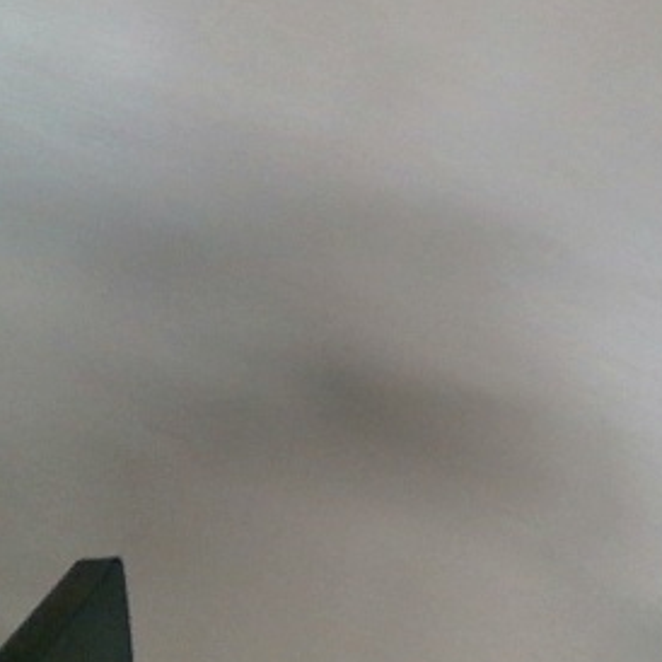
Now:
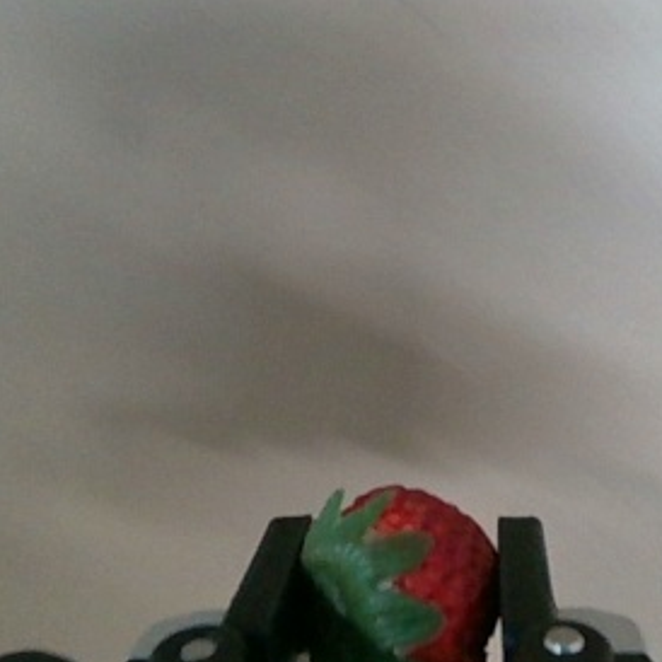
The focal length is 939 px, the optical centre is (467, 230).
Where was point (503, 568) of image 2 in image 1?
on the gripper
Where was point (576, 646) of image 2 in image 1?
on the gripper
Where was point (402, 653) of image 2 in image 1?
out of view
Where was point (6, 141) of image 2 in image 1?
out of view
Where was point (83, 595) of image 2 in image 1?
out of view
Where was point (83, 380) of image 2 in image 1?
out of view
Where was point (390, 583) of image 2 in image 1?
out of view
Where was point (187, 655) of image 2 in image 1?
on the gripper
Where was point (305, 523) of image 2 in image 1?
on the gripper
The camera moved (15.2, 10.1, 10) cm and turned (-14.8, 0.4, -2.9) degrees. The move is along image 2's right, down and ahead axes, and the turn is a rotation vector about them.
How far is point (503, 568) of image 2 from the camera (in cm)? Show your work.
In image 1: it moves with the camera, so can't triangulate
Depth ≈ 14.1 cm
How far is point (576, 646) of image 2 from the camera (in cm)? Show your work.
In image 1: it moves with the camera, so can't triangulate
Depth ≈ 11.6 cm
